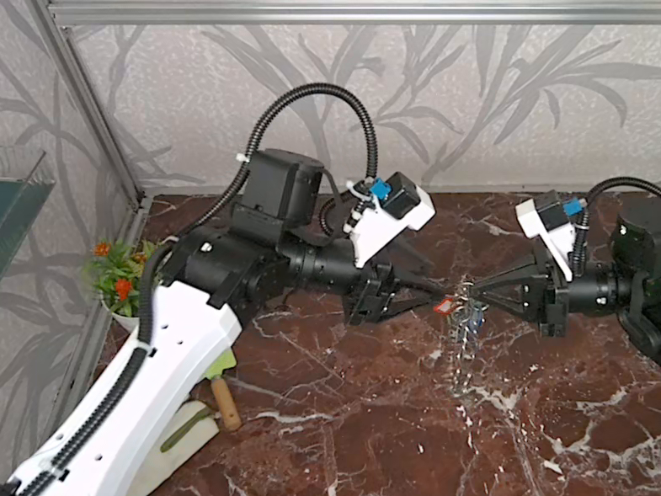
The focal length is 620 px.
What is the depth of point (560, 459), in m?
0.894
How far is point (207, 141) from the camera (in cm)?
119.6
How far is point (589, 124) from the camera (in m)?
1.178
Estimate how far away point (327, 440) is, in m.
0.911
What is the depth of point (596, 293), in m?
0.667
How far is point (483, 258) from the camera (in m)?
1.143
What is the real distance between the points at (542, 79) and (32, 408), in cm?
99.5
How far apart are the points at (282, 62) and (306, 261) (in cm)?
58.7
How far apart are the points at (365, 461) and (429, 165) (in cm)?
59.7
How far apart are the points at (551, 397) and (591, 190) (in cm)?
41.4
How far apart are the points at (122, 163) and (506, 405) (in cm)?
84.2
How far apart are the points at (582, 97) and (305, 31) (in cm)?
50.6
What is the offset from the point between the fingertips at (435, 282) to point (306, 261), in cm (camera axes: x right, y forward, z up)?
-12.7, -7.9, 2.5
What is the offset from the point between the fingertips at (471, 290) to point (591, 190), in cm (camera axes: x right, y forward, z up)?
12.6, -3.4, 11.1
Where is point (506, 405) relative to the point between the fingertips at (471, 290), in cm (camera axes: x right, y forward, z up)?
8.0, 24.3, -19.3
